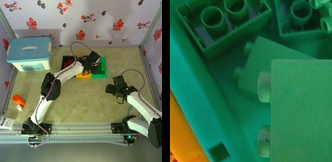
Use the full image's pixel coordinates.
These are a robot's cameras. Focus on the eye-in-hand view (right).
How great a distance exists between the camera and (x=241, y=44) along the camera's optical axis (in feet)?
0.62

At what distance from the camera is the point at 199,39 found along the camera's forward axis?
17.2cm

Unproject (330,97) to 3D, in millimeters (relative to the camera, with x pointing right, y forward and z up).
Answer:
(19, 67, -4)

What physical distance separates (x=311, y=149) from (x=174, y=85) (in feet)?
0.21

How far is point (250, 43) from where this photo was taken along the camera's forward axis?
0.531ft

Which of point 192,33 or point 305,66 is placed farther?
point 192,33

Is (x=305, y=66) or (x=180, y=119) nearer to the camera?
(x=305, y=66)

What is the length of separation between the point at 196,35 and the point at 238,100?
0.05 meters

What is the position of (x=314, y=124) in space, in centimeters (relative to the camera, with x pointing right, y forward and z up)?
(1.6, 6.8, -1.1)

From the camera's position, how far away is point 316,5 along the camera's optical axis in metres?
0.16

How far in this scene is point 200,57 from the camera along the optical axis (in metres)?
0.17

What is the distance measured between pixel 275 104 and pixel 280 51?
0.300 feet

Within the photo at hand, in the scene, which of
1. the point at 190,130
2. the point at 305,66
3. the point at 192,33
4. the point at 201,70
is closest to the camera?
the point at 305,66

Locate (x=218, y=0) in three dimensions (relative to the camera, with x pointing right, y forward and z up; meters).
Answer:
(-0.020, 0.184, 0.050)

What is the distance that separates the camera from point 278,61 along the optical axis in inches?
2.72

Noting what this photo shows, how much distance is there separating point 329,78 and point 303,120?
0.48 inches

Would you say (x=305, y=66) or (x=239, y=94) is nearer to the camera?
(x=305, y=66)

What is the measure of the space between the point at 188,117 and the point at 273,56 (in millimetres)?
65

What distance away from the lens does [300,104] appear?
0.223 ft

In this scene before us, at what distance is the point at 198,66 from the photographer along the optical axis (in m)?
0.14

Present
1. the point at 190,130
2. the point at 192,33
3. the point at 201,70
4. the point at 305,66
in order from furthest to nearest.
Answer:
the point at 192,33 → the point at 201,70 → the point at 190,130 → the point at 305,66

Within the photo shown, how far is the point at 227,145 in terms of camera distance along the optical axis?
0.11m
